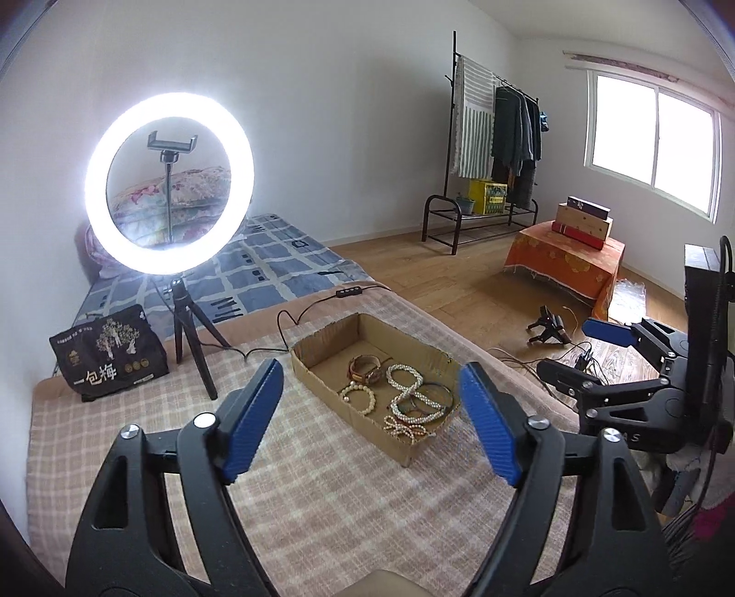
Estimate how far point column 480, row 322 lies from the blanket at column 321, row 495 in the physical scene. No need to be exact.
1.1 m

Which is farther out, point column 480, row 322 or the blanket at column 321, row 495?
Point column 480, row 322

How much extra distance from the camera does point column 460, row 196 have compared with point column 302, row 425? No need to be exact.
1.6 m

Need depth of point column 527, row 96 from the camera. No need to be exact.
1.9 m

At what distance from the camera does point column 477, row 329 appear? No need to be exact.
1.2 m

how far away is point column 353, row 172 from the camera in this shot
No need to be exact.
1.8 m

